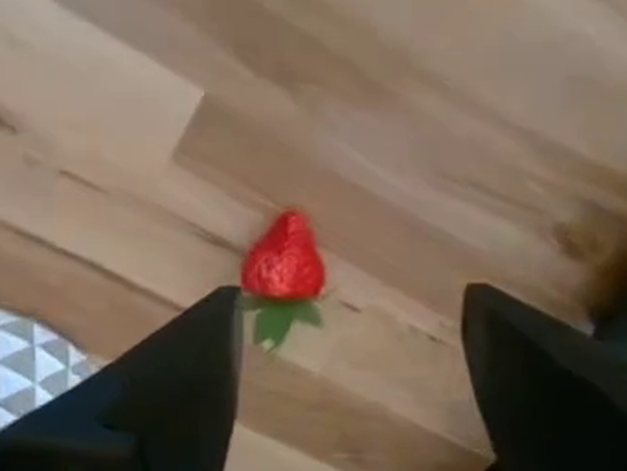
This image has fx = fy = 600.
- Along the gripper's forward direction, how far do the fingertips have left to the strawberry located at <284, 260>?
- Around 112 mm.
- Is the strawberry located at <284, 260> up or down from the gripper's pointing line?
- Down.
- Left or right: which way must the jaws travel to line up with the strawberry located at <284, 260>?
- Left.
